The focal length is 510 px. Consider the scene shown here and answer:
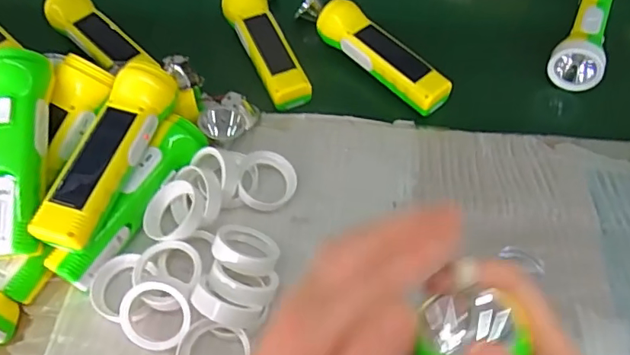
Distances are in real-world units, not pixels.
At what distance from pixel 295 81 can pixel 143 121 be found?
0.505 ft

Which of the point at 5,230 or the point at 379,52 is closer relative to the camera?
the point at 5,230

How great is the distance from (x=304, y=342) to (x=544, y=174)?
1.021ft

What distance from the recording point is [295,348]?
0.757ft

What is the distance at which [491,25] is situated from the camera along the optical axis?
656 millimetres

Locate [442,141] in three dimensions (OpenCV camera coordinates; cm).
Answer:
(11.9, -3.4, 47.1)

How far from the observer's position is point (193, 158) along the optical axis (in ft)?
1.454

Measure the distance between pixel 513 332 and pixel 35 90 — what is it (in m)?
0.377

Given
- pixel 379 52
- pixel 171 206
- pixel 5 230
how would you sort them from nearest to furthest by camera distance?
pixel 5 230 < pixel 171 206 < pixel 379 52

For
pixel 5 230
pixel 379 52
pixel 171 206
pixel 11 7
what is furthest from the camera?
pixel 11 7

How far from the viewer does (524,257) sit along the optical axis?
403 mm

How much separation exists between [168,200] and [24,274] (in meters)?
0.120

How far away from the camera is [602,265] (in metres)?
0.404

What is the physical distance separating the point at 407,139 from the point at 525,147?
10.9cm

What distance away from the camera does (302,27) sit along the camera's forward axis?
579 millimetres

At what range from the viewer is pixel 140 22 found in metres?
0.813

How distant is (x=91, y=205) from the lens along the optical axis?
0.378m

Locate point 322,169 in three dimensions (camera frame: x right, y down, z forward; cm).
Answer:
(0.7, -0.7, 46.3)

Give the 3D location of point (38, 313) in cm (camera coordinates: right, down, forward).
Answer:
(-22.0, 10.8, 41.3)

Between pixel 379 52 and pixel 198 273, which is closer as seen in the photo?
pixel 198 273

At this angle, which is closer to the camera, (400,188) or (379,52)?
(400,188)

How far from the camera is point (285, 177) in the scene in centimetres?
45.4
